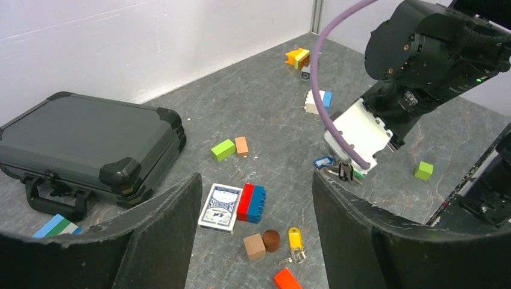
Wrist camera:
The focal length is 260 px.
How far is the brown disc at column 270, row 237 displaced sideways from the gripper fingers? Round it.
Right by 2 centimeters
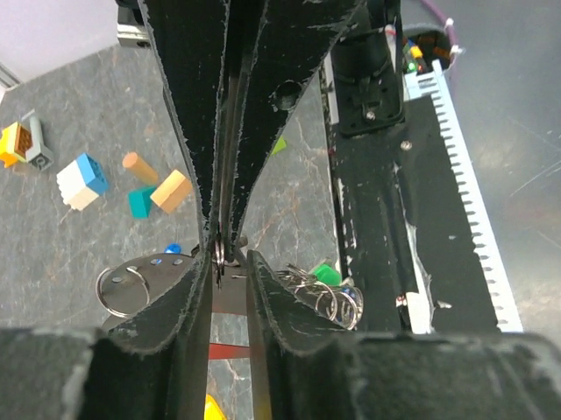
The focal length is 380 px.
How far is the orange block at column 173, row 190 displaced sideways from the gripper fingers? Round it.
Left by 7 centimeters
